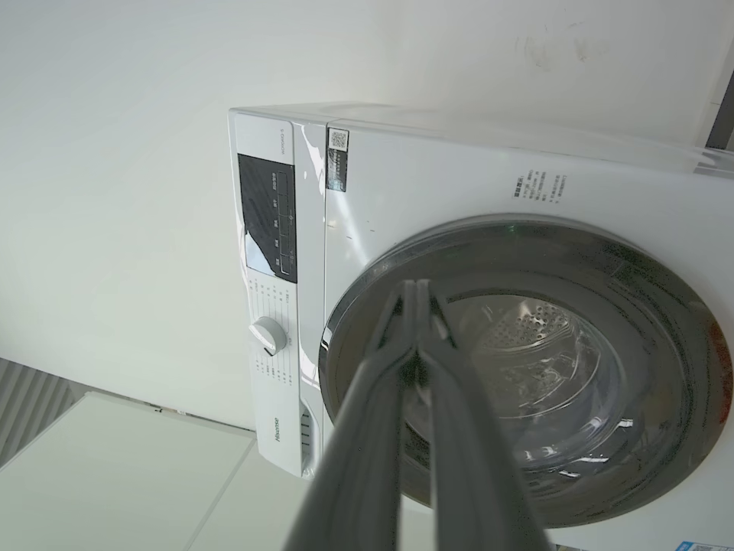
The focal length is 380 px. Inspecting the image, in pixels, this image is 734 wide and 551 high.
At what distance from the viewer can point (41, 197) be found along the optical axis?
1.194 meters

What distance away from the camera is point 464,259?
0.371 metres

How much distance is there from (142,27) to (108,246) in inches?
27.44

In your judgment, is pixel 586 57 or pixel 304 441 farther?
pixel 586 57

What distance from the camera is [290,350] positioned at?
0.553 metres

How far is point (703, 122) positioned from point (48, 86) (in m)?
1.733

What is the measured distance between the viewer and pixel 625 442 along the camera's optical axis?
447 mm

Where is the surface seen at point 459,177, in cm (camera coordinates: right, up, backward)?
(9.3, 10.0, -37.6)

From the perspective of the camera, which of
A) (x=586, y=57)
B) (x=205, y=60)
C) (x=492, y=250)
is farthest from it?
(x=205, y=60)

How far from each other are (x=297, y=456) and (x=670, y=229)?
2.032 feet

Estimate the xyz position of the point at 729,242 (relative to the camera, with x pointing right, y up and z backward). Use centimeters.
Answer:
(35.8, 3.3, -32.9)

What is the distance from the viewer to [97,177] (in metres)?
1.242

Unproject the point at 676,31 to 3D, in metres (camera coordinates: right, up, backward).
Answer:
(0.638, 0.508, -0.689)

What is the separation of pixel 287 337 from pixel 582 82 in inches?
32.17

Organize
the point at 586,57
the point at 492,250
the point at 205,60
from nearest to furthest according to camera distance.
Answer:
the point at 492,250 < the point at 586,57 < the point at 205,60

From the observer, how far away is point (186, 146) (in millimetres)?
1113

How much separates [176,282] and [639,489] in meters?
1.353

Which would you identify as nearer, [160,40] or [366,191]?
[366,191]

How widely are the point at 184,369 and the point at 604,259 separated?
1361 millimetres

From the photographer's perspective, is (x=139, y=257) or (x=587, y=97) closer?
(x=587, y=97)

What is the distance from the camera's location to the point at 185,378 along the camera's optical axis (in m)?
1.364

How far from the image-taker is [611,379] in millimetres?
452

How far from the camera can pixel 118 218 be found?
1.289 m
